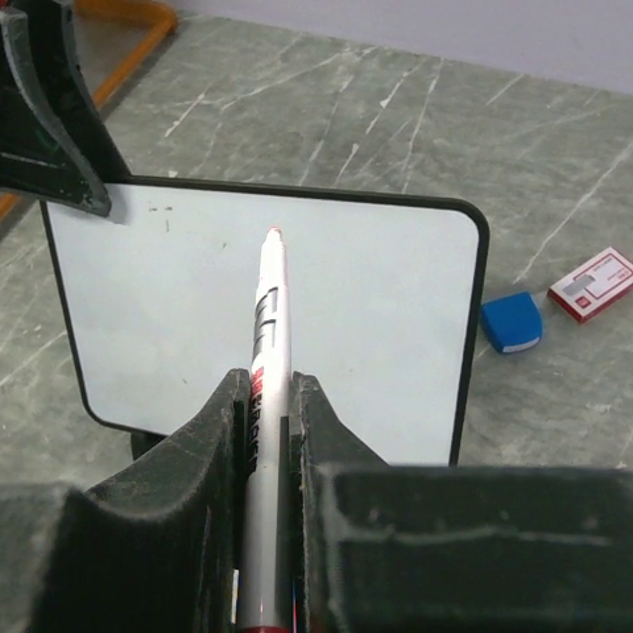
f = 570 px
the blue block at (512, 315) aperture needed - 0.04 m
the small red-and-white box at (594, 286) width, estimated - 0.04 m
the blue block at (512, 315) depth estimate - 0.46 m
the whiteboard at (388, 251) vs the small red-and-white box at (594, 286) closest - the whiteboard
